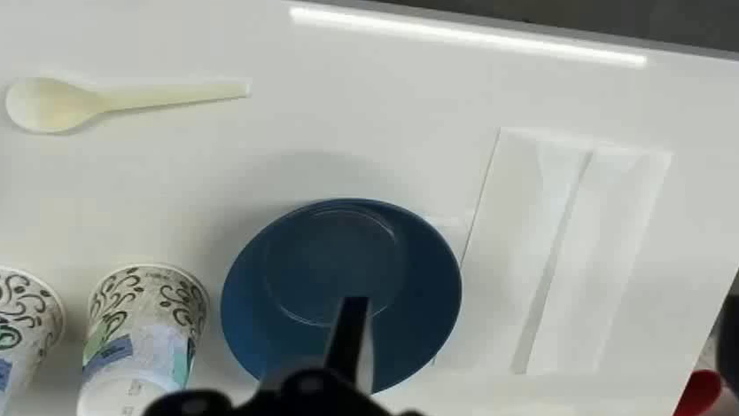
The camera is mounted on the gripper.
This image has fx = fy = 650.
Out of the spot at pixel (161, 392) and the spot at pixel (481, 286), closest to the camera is the spot at pixel (161, 392).
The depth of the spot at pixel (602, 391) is 0.66 m.
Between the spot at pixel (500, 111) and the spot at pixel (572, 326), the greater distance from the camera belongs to the spot at pixel (572, 326).
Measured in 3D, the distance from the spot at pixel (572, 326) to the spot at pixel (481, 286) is 0.11 m.
